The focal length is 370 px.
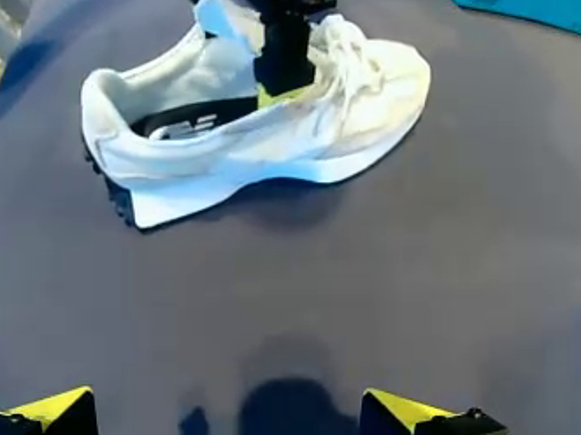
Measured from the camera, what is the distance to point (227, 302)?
263mm

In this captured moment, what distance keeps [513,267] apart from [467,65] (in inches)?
9.04

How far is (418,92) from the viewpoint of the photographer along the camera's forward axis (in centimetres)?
27.7

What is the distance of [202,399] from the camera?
0.772 ft

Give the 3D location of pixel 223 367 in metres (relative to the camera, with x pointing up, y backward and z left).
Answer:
(-0.107, -0.245, 0.046)

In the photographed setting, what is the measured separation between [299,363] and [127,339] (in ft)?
0.43

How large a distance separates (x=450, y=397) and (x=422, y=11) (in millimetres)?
430

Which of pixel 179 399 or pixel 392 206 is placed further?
pixel 392 206

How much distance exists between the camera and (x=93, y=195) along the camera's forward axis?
0.984 feet

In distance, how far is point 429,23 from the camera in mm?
391

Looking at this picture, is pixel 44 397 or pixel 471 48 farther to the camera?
pixel 471 48

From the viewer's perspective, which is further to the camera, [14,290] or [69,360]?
[14,290]

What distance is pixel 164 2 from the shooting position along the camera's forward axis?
0.41 metres

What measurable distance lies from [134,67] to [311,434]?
0.40 m

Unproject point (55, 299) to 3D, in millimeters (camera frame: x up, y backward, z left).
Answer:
(-66, -262, 198)

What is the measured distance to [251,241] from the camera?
282mm

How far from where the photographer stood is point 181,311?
260 millimetres
